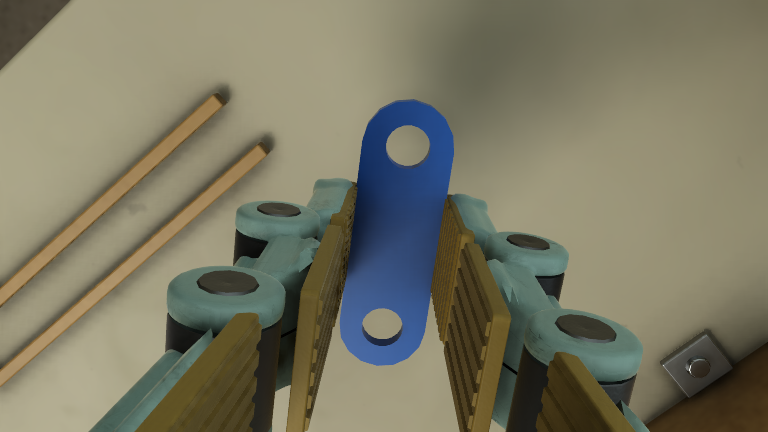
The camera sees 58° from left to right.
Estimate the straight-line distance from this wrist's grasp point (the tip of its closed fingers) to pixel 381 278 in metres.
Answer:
0.024

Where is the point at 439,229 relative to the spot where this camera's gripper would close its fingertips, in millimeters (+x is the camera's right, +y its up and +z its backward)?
(14, 9, -17)

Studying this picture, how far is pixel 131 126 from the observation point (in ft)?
0.938

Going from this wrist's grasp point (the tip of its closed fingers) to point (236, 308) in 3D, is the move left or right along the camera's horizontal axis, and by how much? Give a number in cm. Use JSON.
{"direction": "left", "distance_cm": 2.8}

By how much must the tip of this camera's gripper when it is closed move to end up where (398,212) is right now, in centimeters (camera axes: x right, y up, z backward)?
(0.1, 1.4, -1.6)

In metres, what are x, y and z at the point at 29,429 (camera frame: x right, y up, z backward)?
(-0.166, -0.100, -0.325)

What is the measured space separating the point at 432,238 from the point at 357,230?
0.93 inches

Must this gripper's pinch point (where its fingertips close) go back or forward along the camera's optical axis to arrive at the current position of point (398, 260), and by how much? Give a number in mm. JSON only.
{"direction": "forward", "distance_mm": 20}

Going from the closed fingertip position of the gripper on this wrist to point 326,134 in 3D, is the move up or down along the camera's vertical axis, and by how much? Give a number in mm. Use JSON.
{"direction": "up", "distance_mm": 46}

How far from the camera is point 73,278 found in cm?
30.4

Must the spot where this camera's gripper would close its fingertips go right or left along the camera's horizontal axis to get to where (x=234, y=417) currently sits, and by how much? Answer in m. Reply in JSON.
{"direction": "left", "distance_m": 0.027}

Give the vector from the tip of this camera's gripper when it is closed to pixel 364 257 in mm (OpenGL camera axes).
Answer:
(-9, 0, -20)

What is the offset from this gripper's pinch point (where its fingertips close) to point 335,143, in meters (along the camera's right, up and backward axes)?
(-0.023, 0.043, -0.087)

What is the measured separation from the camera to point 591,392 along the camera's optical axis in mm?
106

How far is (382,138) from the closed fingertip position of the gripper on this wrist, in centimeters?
3.8

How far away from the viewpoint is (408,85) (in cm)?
28.0

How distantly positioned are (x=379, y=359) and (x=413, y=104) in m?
0.085

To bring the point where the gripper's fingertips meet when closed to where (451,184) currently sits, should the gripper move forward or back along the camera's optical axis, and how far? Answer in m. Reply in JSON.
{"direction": "forward", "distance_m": 0.091}

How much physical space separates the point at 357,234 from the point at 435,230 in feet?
0.080

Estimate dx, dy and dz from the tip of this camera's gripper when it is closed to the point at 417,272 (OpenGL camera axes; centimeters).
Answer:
(0.8, -0.5, -2.1)
